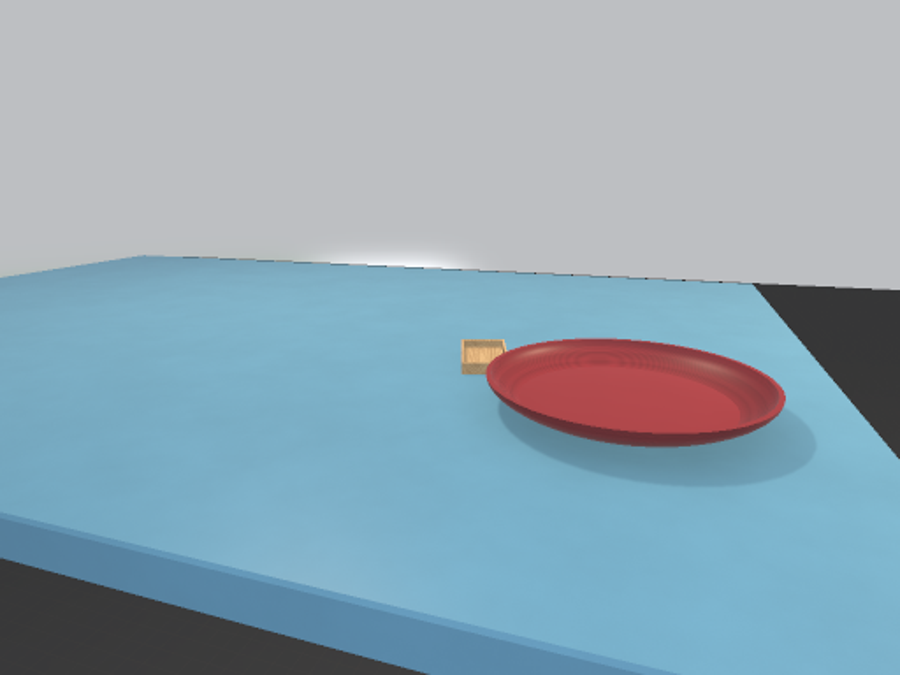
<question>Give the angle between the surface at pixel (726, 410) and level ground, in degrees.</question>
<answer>1°.</answer>
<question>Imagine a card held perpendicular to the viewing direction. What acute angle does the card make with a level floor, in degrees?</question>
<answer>75°.</answer>
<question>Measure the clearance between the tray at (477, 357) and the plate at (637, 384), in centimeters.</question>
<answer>1.3 cm.</answer>
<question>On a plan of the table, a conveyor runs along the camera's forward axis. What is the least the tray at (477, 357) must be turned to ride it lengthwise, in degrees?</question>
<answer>1°.</answer>
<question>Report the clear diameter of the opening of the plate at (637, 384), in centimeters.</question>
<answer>20.6 cm.</answer>
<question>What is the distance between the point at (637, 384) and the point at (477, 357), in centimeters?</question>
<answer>15.6 cm.</answer>
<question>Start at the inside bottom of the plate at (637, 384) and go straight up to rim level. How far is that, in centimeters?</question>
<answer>1.9 cm.</answer>
